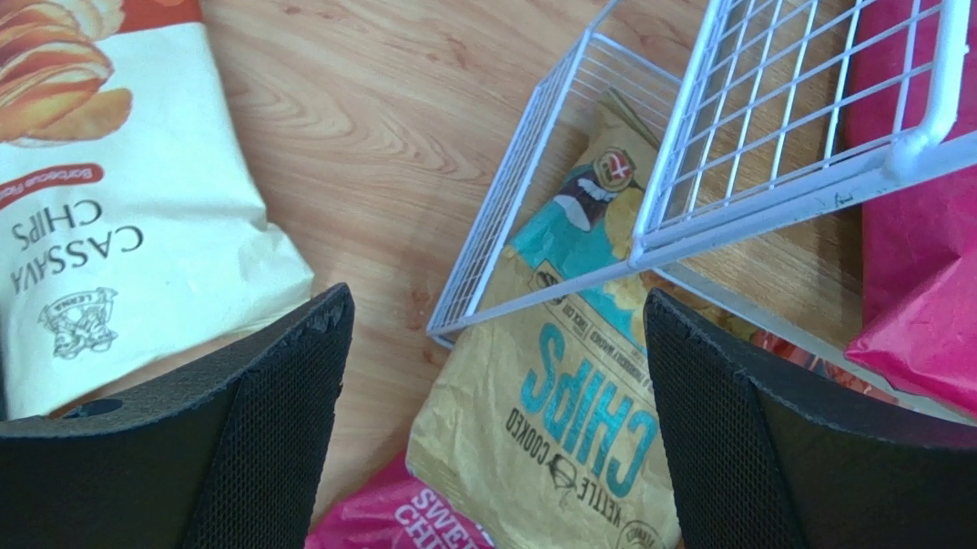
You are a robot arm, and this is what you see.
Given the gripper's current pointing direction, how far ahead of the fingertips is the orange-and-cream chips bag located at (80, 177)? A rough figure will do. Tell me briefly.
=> Around 10 cm to go.
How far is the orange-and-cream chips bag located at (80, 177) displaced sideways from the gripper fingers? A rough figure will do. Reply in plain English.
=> Roughly 18 cm to the left for the orange-and-cream chips bag located at (80, 177).
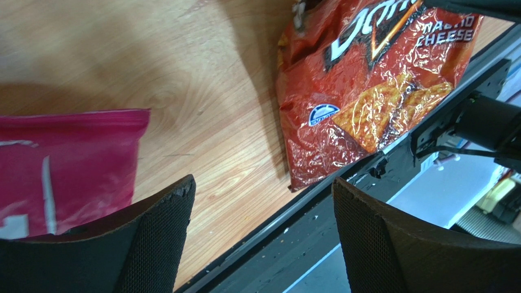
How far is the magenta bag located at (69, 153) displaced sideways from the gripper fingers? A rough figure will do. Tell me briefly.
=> Roughly 9 cm to the left for the magenta bag.
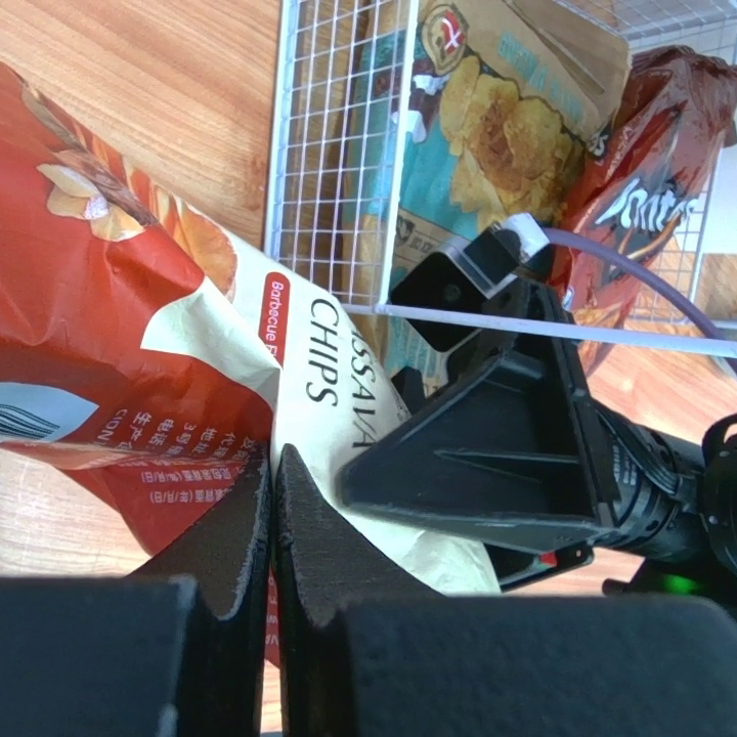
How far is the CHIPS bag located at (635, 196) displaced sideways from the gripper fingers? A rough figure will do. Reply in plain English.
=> Roughly 18 cm to the right for the CHIPS bag located at (635, 196).
